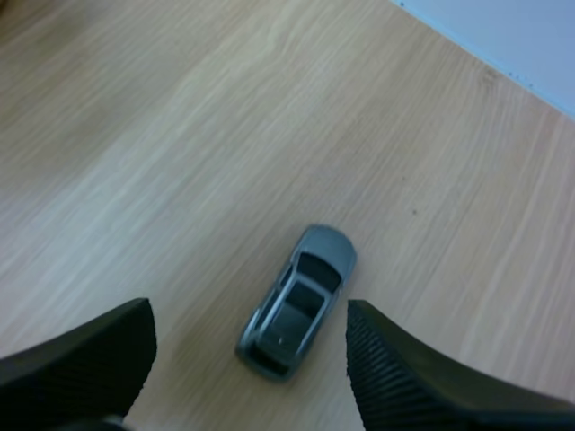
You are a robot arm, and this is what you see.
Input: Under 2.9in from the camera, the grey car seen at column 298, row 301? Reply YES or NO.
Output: NO
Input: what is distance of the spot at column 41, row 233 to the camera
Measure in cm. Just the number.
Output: 15
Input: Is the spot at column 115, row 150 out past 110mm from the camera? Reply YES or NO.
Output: YES
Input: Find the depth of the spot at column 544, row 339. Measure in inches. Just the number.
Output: 7
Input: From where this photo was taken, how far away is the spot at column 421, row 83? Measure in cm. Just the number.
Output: 21
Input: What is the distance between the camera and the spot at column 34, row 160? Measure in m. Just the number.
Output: 0.16
